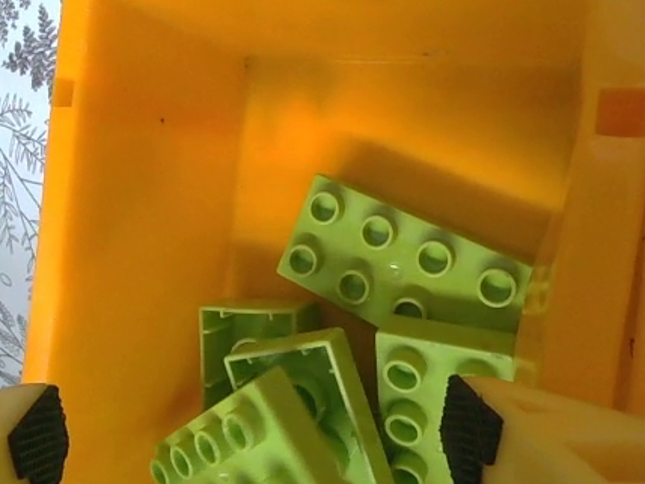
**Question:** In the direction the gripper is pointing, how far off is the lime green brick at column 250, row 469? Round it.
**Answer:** 1 inch

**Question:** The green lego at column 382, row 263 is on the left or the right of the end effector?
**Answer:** right

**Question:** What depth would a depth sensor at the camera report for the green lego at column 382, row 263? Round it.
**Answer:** 6 inches

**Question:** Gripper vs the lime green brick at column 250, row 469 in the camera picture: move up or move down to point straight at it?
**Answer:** down

